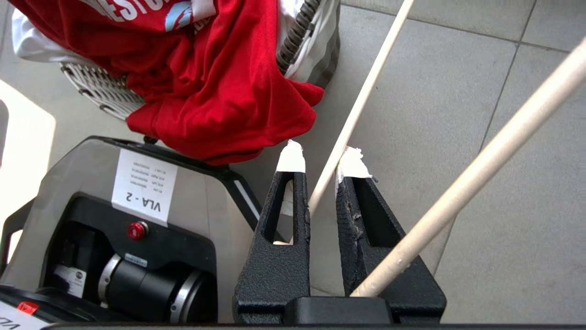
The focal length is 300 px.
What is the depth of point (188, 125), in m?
0.313
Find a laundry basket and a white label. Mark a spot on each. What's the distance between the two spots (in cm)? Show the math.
Laundry basket: at (119, 102), depth: about 37.3 cm
White label: at (145, 174), depth: about 44.1 cm
Offset in the image plane: about 9.3 cm
Depth offset = 44.1 - 37.3 = 6.8 cm
Distance = sqrt(offset in the image plane^2 + depth offset^2) = sqrt(9.3^2 + 6.8^2) = 11.5 cm
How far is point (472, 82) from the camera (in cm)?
55.9
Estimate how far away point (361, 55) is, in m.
0.597
